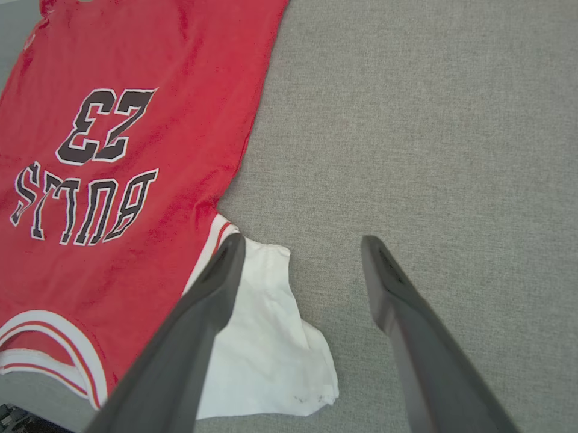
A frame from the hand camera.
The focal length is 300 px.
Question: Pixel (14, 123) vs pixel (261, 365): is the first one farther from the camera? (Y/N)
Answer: Y

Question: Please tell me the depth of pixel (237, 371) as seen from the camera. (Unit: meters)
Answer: 0.204

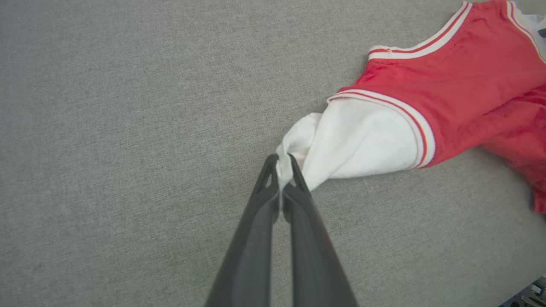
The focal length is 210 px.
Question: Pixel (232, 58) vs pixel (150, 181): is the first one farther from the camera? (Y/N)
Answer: Y

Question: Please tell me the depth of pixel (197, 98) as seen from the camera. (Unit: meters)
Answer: 0.174

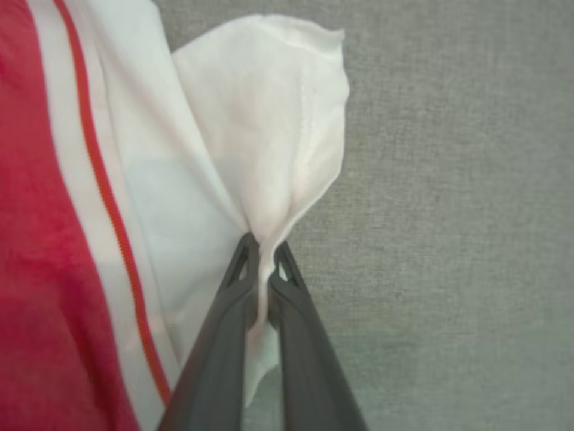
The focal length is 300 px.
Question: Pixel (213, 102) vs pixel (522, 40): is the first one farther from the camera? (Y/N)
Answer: N

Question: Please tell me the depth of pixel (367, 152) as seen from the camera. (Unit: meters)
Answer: 0.109

